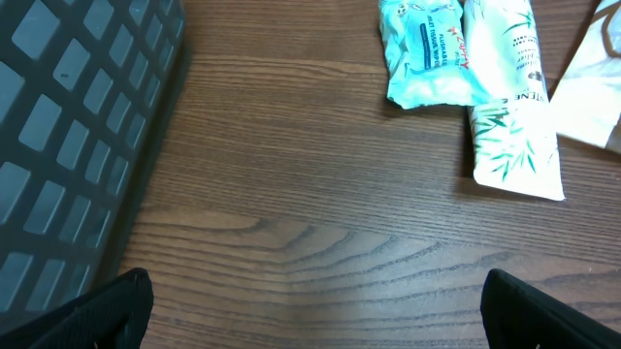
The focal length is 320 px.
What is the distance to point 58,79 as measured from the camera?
15.8 centimetres

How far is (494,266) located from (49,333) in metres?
0.240

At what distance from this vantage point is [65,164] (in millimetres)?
168

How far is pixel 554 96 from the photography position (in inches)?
9.92

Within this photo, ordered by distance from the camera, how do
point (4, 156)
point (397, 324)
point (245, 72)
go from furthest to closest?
point (245, 72) → point (397, 324) → point (4, 156)

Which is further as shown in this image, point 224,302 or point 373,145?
point 373,145

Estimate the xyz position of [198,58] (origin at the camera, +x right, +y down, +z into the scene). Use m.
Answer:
(-0.117, -0.119, 0.321)

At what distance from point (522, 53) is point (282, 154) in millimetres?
206

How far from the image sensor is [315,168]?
26.1 cm

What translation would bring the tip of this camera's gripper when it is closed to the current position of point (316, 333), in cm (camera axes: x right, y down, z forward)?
(0.4, 7.4, 11.8)

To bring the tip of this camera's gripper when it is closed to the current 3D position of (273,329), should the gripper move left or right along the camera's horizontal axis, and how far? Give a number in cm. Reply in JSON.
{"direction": "left", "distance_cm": 2.6}

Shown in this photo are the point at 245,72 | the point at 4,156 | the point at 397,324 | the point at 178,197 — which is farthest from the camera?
the point at 245,72

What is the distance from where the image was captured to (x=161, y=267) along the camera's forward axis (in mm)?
241

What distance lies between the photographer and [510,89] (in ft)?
0.782

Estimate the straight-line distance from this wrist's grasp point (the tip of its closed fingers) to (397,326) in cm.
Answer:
14.5

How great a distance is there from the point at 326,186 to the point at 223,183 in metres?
0.086

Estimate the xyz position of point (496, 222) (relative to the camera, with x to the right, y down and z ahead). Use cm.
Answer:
(13.5, 3.5, 23.0)

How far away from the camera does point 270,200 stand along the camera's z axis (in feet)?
0.832

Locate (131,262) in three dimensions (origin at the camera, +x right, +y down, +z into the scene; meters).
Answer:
(-0.142, 0.068, 0.245)

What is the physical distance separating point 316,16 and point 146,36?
0.175 m

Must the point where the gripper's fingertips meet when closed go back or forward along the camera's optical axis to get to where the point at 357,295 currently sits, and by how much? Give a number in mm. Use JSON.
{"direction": "forward", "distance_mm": 125}

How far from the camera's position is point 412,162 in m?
0.254

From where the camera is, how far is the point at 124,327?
0.083 m

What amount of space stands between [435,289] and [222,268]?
0.154 meters

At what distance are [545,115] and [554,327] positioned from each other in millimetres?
212

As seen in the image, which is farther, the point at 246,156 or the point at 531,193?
the point at 246,156

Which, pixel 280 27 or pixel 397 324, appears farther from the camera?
pixel 280 27
